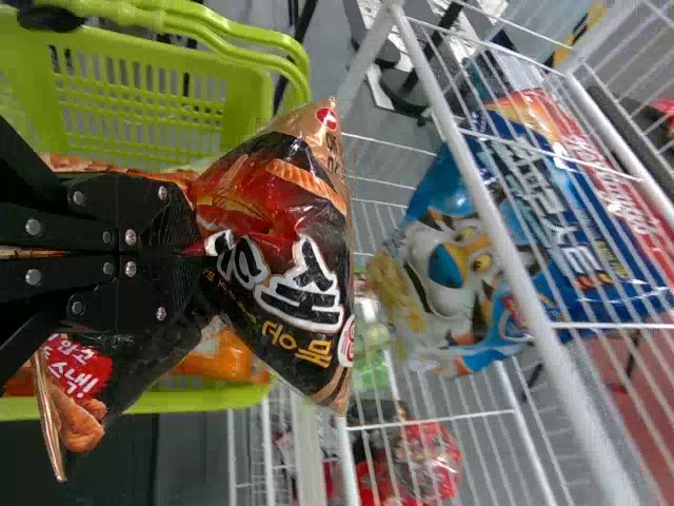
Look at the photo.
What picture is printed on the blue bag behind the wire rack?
a cartoon tiger
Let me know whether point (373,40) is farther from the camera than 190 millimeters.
Yep.
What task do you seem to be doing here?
moving snack bags with a gripper
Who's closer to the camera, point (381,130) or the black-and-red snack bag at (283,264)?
The black-and-red snack bag at (283,264).
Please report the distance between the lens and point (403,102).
2204 millimeters.
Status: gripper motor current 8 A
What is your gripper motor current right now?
My gripper motor current is 8 A.
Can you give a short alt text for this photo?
Gripper holding a snack bag beside a wire rack
